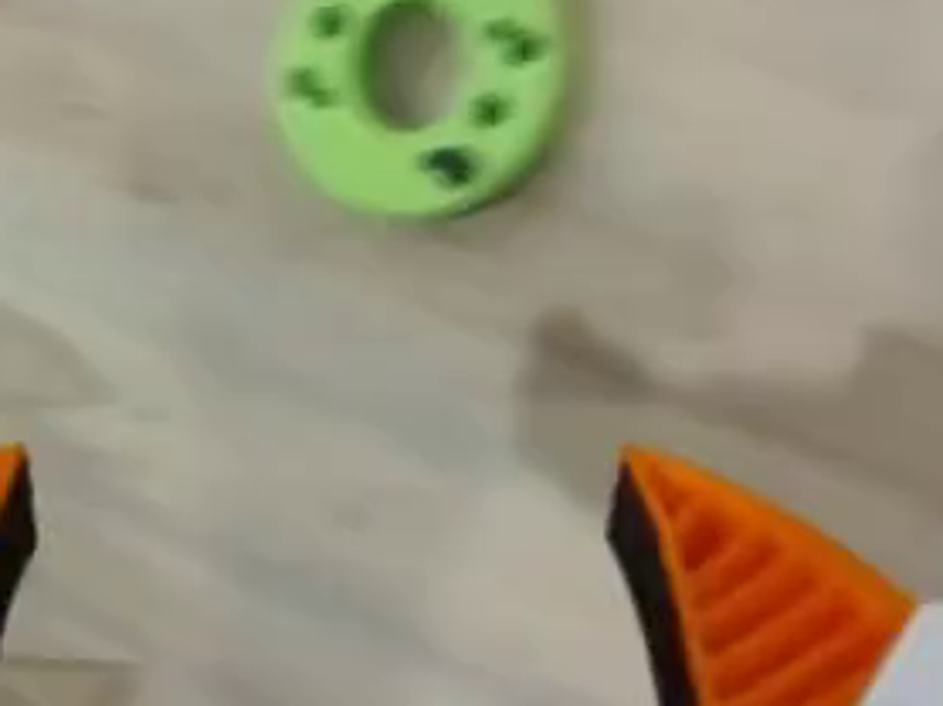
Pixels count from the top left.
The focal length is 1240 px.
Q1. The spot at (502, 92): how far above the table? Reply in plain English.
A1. It's 1.8 centimeters up.

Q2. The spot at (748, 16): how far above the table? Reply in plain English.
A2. Its height is 0.0 centimeters.

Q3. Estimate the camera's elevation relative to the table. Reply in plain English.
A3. The camera is at 37.2 centimeters.

